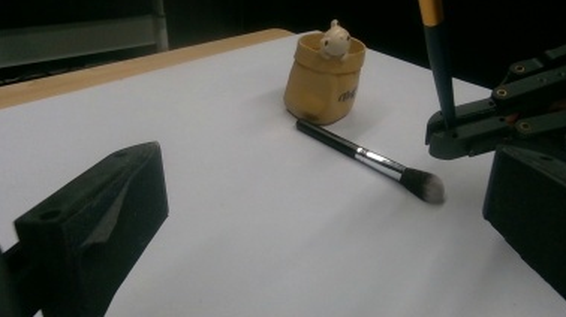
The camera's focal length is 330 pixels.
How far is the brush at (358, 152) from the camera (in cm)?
30.4
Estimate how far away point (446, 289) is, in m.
0.21
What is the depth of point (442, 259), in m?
0.23
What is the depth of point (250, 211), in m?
0.24
